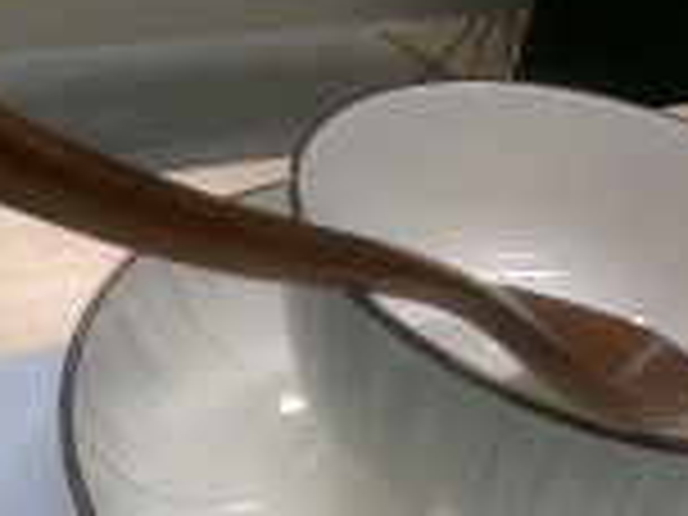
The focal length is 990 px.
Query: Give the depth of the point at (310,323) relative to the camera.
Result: around 15.7 centimetres
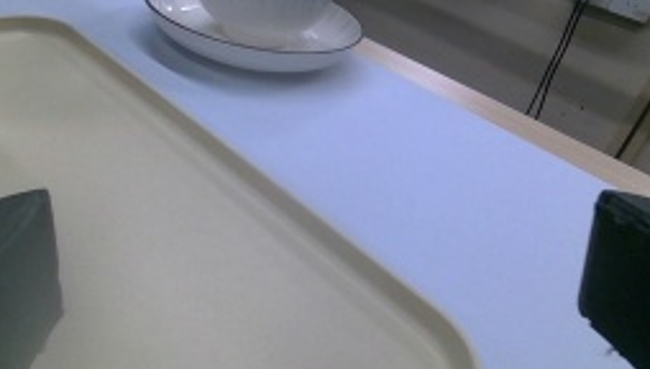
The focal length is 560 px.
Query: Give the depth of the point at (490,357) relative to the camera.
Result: around 24.1 centimetres
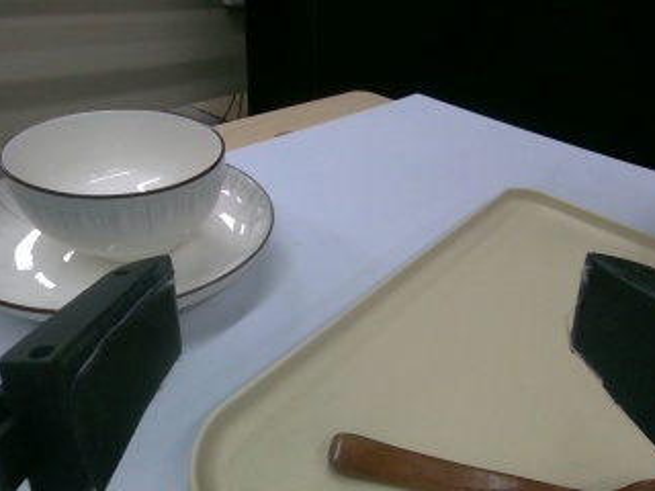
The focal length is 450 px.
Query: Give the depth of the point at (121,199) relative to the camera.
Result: around 21.0 centimetres
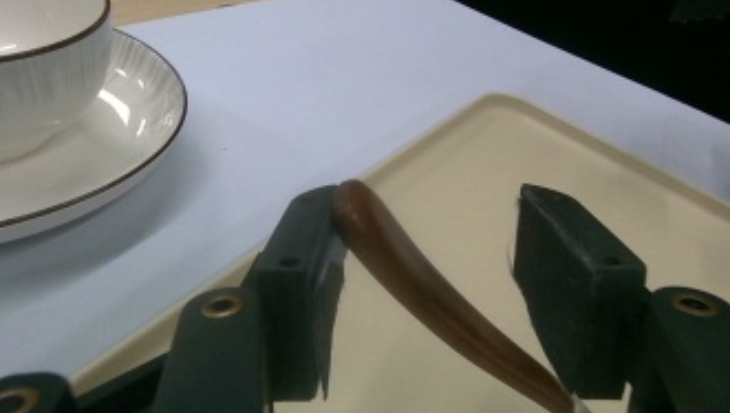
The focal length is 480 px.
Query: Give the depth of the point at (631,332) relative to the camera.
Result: around 7.3 centimetres
